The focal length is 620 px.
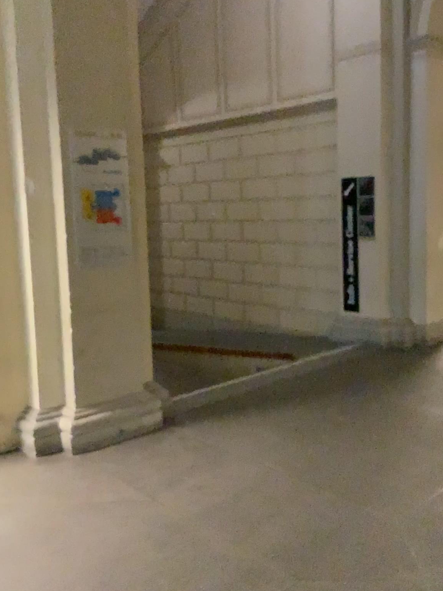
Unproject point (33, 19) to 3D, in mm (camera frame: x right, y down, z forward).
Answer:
(-1156, -1697, 3790)

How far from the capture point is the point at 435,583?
8.38 ft

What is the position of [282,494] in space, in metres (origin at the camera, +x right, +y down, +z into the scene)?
(0.32, 1.05, 3.36)

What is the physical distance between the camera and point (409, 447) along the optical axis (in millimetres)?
3905

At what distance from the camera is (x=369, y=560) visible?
108 inches

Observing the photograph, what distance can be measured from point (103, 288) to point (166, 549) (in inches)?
72.9

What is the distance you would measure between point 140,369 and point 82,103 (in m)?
1.86

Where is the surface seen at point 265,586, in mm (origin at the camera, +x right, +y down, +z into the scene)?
(178, 1184, 2586)

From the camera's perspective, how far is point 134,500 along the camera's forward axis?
11.0ft

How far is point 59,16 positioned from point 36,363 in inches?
88.0

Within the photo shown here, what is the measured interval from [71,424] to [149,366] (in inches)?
29.2

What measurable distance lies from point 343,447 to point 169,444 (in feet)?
3.65

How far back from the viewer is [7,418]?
414cm

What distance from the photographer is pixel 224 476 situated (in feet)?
11.8

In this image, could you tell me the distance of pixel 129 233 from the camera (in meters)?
4.22

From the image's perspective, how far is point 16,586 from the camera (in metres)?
2.64

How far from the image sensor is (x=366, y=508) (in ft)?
10.4
